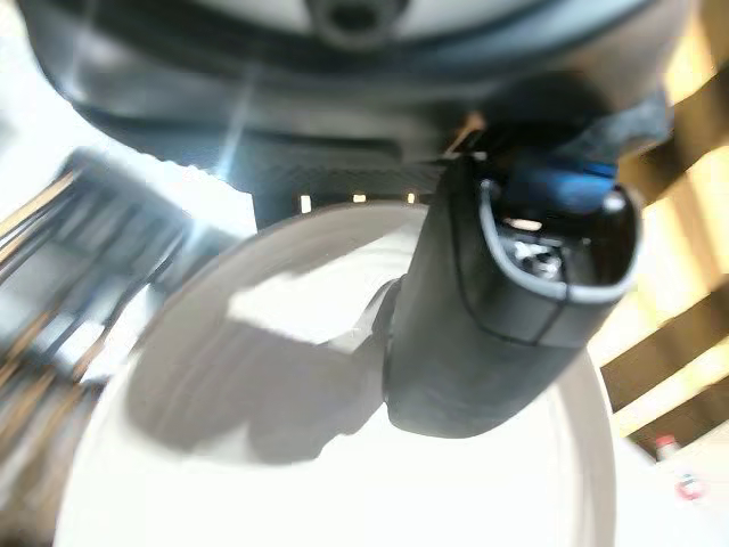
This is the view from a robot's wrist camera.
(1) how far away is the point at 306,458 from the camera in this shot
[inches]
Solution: About 5in.
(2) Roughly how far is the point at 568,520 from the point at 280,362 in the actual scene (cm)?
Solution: About 13cm.
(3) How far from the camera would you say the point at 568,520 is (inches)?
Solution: About 5in.
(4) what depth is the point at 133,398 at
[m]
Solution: About 0.09m.
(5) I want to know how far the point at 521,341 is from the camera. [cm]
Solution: About 5cm.
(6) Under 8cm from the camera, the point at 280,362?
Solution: No.
